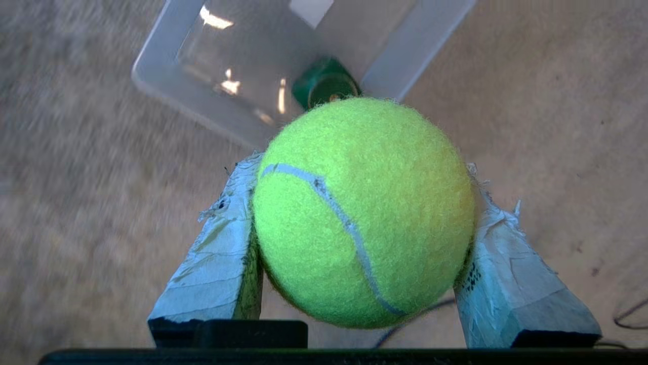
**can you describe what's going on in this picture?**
a gripper with two fingers wrapped in worn light blue tape is holding a bright yellow-green tennis ball up close to the camera. behind it, a clear plastic bin with a dark green object inside sits on a brownish-grey floor. a bit of thin dark cable is also visible near the bottom right.

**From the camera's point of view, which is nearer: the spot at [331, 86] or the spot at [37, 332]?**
the spot at [331, 86]

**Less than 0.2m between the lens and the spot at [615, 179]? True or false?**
false

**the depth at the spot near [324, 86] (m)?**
0.275m

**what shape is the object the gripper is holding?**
round, like a sphere

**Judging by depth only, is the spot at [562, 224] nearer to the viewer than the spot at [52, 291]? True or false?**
false

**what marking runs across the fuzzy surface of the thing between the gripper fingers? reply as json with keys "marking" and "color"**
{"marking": "curved seam line", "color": "grey"}

